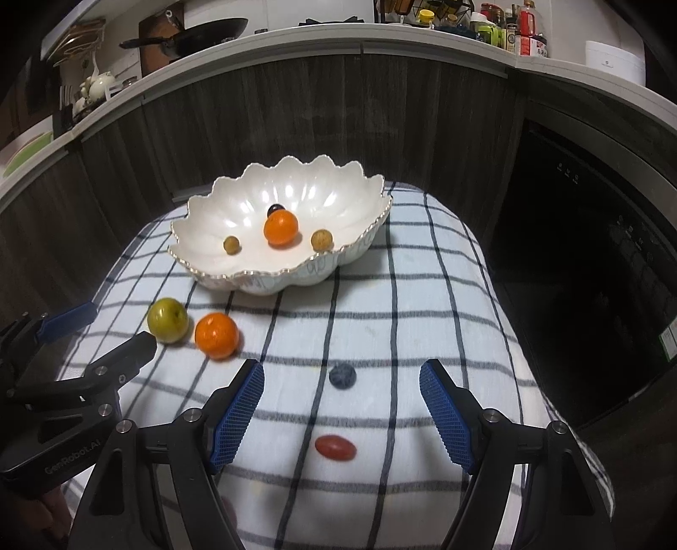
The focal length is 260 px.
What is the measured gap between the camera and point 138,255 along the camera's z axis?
34.8 cm

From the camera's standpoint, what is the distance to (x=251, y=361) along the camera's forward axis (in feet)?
0.367

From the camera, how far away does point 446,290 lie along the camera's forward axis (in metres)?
0.266

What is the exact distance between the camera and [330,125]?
527 mm

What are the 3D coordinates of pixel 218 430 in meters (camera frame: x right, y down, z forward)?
(-0.040, 0.045, 0.069)

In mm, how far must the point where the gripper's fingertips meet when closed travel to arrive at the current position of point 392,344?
112

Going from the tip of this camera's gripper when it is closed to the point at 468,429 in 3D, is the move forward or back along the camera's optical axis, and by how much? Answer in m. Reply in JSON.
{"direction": "back", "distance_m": 0.060}

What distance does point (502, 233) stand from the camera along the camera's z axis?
2.073 ft

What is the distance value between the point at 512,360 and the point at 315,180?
37.1cm

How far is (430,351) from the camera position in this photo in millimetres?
220

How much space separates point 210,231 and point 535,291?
672 millimetres

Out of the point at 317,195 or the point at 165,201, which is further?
the point at 165,201

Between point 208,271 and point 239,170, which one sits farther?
point 239,170

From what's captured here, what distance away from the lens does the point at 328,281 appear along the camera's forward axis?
29.4 centimetres

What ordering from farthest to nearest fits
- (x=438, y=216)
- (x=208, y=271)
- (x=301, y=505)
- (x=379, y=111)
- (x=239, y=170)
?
(x=239, y=170), (x=379, y=111), (x=438, y=216), (x=208, y=271), (x=301, y=505)

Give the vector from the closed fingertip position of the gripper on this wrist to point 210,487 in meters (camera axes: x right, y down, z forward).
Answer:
(-0.035, 0.014, -0.082)

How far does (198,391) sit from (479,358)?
260 millimetres

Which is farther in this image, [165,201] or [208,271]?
[165,201]

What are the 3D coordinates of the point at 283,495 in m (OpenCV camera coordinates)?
(-0.042, 0.149, 0.144)

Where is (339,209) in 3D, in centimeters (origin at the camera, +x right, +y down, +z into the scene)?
(-0.4, -12.2, 37.3)

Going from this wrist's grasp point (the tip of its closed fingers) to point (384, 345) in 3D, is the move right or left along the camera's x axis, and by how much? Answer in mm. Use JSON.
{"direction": "right", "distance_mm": 38}

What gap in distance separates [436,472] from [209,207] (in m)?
0.426

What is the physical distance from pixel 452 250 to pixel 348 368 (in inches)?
8.34

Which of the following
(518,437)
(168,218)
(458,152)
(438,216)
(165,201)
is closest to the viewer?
(518,437)

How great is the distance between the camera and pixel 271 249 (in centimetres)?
32.7

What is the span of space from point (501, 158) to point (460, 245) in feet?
1.487

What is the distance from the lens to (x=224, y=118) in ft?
1.624
